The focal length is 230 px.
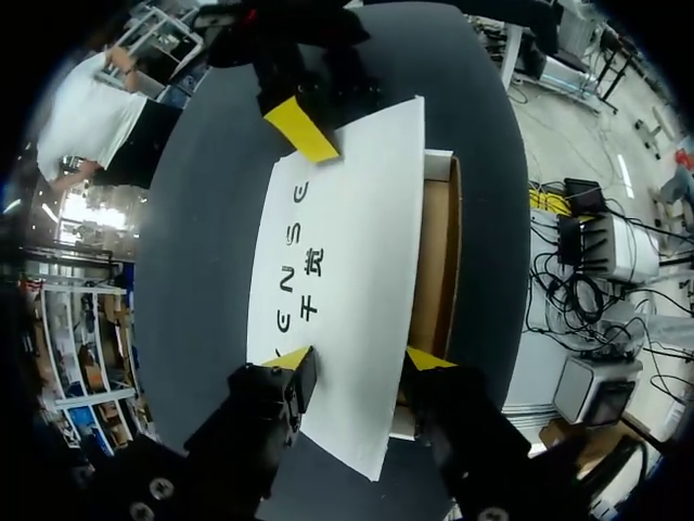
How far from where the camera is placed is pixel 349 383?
0.11 metres

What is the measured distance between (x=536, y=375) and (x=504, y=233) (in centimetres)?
89.5

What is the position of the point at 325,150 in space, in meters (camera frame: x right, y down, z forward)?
(-0.017, -0.066, 0.115)

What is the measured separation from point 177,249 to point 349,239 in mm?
334

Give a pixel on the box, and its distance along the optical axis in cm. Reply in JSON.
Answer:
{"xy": [438, 251], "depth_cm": 16.4}

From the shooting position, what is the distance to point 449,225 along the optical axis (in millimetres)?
160

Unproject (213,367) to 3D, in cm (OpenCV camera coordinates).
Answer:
(-19.4, 13.3, 24.2)

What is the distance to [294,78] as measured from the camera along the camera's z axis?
0.247 feet

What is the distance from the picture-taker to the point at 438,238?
0.17m

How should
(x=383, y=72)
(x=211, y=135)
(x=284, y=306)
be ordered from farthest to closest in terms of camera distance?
(x=211, y=135) > (x=383, y=72) > (x=284, y=306)

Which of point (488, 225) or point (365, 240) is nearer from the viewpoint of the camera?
point (365, 240)

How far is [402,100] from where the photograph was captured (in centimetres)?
19.3

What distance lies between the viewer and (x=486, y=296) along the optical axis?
6.24 inches

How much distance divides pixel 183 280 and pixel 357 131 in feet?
1.04

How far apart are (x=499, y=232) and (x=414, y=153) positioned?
0.366 feet

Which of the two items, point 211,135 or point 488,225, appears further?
point 211,135

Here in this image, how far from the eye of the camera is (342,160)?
0.12 meters

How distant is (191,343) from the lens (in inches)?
10.25
